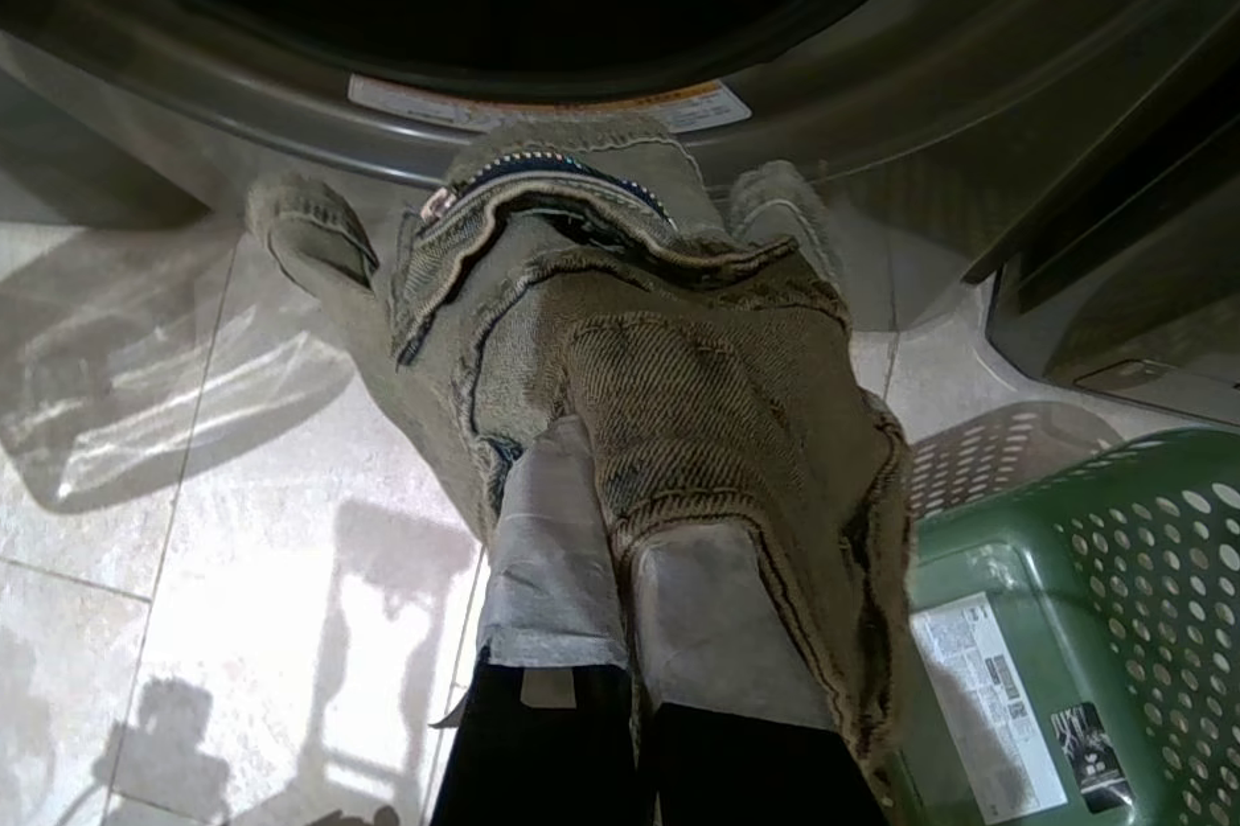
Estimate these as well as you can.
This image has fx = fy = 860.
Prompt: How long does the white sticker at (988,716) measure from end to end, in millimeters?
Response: close to 189 mm

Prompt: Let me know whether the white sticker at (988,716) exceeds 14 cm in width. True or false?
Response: False

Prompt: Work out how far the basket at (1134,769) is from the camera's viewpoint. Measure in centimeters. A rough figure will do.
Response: Close to 69 cm.

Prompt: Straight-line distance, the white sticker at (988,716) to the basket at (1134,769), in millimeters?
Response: 114 mm or so.

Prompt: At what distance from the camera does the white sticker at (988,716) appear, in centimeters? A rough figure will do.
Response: Around 73 cm.

